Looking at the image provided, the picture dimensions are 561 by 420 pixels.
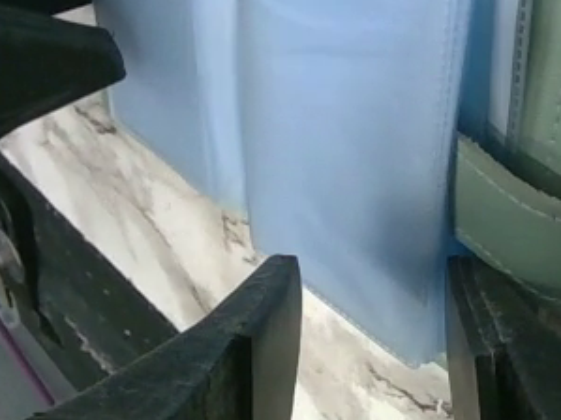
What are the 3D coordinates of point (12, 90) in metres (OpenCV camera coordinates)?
(-0.061, -0.028, 0.199)

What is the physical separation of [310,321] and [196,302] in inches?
2.74

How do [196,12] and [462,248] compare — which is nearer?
[462,248]

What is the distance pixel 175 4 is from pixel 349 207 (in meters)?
0.068

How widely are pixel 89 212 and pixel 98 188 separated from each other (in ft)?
0.071

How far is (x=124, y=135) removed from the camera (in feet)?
0.879

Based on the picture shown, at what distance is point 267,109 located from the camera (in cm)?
16.6

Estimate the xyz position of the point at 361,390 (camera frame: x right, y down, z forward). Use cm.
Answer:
(2.1, 4.6, 21.0)

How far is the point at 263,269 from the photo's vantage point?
0.136 metres

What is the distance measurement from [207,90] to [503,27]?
9.3cm

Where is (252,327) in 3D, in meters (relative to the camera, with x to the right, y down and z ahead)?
(-0.003, 0.015, 0.107)

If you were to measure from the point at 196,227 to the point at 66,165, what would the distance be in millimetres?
97

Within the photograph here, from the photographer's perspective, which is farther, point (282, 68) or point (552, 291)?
point (282, 68)

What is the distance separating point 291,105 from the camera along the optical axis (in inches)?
6.24

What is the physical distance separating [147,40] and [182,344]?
0.400 feet

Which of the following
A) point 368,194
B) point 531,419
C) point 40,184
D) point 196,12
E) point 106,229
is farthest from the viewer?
point 40,184

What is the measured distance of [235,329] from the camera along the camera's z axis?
0.351 feet

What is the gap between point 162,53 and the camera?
204 millimetres

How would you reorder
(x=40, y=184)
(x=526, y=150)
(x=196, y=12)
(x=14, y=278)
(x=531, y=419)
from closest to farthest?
1. (x=531, y=419)
2. (x=526, y=150)
3. (x=196, y=12)
4. (x=40, y=184)
5. (x=14, y=278)

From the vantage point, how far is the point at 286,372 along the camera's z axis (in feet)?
0.424

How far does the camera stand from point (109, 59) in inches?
7.96

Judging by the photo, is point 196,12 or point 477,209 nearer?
point 477,209

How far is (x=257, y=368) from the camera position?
0.106 meters
